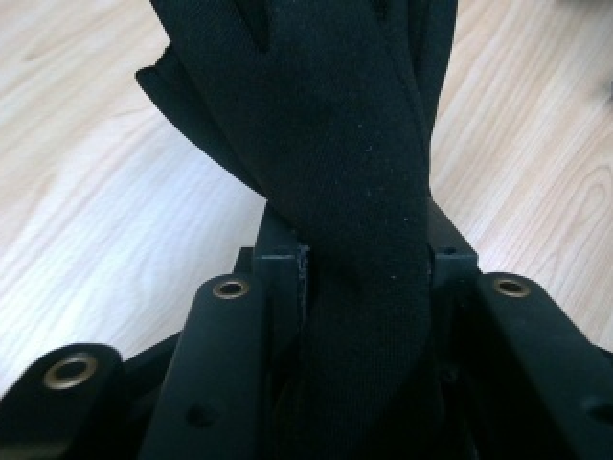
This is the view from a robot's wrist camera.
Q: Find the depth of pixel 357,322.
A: 8.3 centimetres or so.
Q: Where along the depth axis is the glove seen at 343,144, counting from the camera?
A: I'd estimate 7.9 centimetres.
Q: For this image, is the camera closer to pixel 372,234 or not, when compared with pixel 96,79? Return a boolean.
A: True
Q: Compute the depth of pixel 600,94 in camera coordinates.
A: Its depth is about 25.5 centimetres.
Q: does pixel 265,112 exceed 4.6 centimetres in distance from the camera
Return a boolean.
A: True
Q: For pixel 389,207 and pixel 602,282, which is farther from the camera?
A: Pixel 602,282 is the more distant one.
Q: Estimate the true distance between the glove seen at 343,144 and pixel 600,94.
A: Just about 26.0 centimetres.
